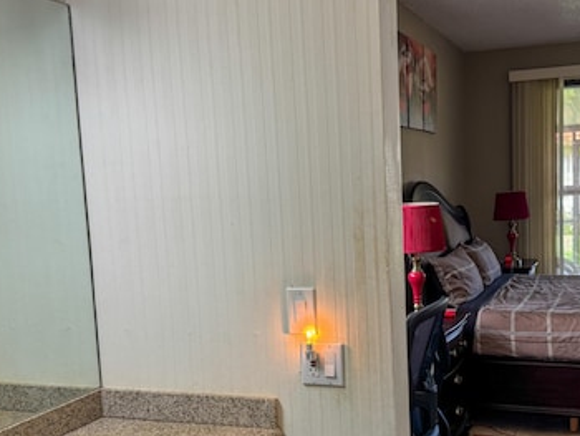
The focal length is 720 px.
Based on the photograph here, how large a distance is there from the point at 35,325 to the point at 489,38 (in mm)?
5006

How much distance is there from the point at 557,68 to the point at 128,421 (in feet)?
17.7

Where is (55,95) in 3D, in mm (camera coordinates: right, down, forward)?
(-621, -323, 2061)

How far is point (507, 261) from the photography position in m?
6.11

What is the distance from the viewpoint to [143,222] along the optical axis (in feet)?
6.70

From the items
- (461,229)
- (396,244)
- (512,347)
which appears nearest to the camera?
(396,244)

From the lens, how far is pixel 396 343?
1.81m

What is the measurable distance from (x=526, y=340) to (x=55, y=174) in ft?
9.40

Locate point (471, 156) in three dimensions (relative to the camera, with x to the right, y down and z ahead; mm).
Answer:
(1697, -575, 6695)

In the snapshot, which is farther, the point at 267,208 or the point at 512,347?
the point at 512,347

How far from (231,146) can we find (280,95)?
188mm

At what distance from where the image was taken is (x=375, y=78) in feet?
5.80

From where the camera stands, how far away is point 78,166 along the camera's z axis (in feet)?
6.86

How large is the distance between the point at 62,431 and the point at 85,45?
1039mm

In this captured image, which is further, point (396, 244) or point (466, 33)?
point (466, 33)

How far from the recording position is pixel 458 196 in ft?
21.4

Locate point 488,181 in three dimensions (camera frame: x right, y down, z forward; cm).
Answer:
(184, -34, 663)

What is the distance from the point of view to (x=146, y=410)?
81.4 inches

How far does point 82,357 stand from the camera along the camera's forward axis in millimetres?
2094

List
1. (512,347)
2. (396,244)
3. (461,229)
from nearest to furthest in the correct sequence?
(396,244), (512,347), (461,229)

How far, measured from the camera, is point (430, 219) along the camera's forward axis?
11.6 feet

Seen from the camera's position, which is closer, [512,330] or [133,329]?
[133,329]

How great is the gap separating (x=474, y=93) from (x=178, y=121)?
5.16m
